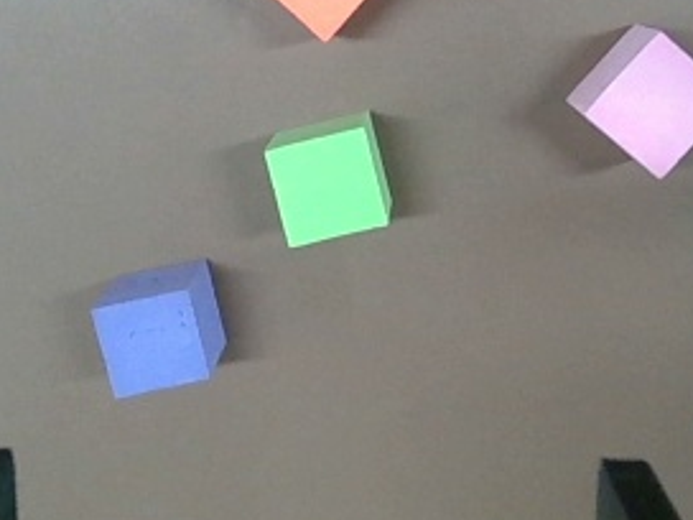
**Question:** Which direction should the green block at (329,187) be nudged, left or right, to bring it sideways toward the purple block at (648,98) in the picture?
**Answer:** right

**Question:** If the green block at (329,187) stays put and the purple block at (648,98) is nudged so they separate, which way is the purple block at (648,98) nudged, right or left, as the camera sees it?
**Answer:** right

